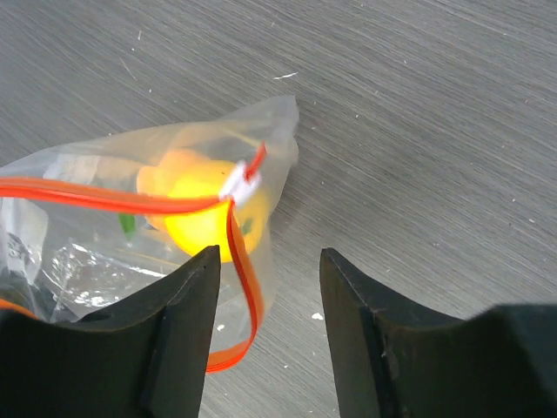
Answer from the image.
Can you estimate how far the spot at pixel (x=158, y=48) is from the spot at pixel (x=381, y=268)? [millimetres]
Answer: 337 millimetres
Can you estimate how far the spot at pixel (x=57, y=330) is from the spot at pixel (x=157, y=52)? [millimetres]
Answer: 406 millimetres
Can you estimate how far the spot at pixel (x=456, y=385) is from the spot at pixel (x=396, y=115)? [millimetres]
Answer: 303 millimetres
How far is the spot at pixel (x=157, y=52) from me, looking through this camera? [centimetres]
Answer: 38.3 centimetres
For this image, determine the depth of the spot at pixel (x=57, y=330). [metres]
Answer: 0.043 metres
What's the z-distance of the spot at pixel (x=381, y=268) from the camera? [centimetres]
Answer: 31.8 centimetres
